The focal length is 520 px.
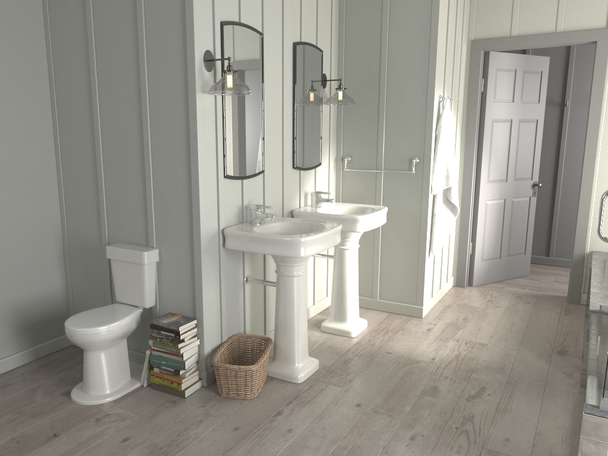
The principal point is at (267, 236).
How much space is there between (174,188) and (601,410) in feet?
7.15

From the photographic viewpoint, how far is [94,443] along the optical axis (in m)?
2.48

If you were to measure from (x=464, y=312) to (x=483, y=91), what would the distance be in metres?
1.93

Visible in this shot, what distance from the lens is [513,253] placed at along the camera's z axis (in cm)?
511

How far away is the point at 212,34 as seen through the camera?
278 centimetres

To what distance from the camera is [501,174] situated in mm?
4830

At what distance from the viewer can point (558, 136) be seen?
17.8 ft

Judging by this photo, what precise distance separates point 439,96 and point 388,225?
1034mm

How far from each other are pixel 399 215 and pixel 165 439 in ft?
8.04

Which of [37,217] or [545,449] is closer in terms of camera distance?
[545,449]

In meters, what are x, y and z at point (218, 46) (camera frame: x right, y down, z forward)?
(-0.26, -1.01, 2.81)

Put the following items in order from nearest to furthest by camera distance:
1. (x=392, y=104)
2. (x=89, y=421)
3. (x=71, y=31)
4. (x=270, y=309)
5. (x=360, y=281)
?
(x=89, y=421) < (x=71, y=31) < (x=270, y=309) < (x=392, y=104) < (x=360, y=281)

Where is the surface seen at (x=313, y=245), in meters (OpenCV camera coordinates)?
(0.25, 0.05, 2.81)

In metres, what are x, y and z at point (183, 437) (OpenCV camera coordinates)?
(-0.40, 0.97, 2.52)

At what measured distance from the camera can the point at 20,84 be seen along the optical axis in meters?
3.13

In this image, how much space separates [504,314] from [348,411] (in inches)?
81.3

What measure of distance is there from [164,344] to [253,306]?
0.72 metres

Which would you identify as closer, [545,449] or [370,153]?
[545,449]

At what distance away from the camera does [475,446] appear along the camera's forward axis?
2437 mm

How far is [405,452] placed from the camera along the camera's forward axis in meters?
2.40

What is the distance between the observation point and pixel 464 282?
16.0 ft

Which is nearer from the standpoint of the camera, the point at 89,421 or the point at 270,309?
the point at 89,421

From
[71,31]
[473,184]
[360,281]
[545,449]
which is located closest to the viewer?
[545,449]
